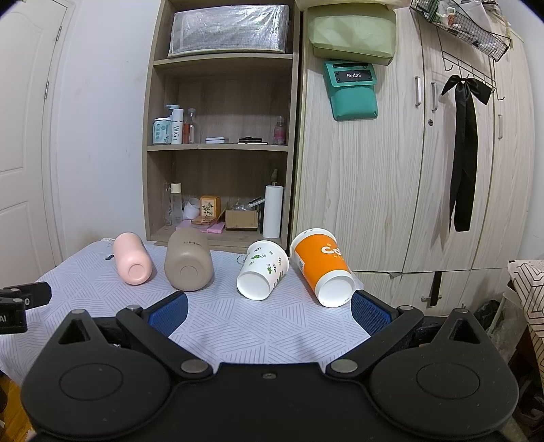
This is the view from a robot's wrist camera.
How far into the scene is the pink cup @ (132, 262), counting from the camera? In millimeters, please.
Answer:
around 347 mm
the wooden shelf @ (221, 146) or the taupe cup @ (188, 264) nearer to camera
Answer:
the taupe cup
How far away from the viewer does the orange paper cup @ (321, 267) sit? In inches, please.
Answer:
around 14.2 in
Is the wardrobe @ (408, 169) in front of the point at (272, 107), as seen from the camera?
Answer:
yes
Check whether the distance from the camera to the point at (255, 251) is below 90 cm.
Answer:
yes
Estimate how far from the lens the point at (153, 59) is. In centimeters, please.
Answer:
around 62.0 cm
